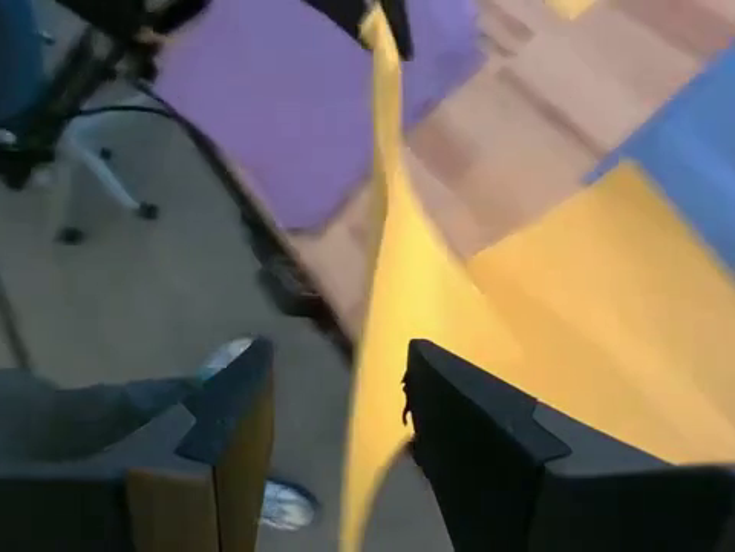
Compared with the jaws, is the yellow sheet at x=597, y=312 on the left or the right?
right
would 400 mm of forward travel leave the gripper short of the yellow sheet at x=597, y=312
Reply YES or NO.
NO
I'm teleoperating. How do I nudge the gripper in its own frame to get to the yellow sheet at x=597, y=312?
197 mm to the right, 88 mm down, 220 mm forward
